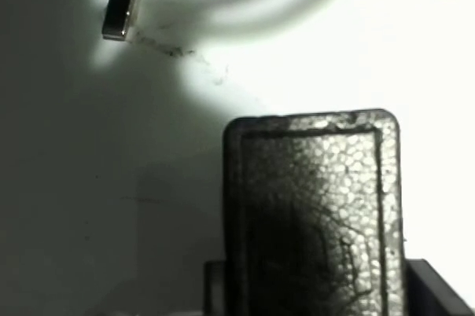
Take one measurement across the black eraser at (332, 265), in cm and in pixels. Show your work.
Real span: about 4.5 cm
Endpoints: (225, 271), (404, 262)
Span in the image = sqrt((404 - 225)^2 + (271 - 262)^2) = 179 px
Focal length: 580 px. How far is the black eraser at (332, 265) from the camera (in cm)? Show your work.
Distance = focal length * real span / span in the image = 580 * 4.5 / 179 = 14.6 cm
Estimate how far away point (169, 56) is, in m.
0.21
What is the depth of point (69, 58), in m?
0.23
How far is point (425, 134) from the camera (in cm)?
19.1
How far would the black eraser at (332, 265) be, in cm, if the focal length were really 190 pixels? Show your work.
Distance = focal length * real span / span in the image = 190 * 4.5 / 179 = 4.8 cm
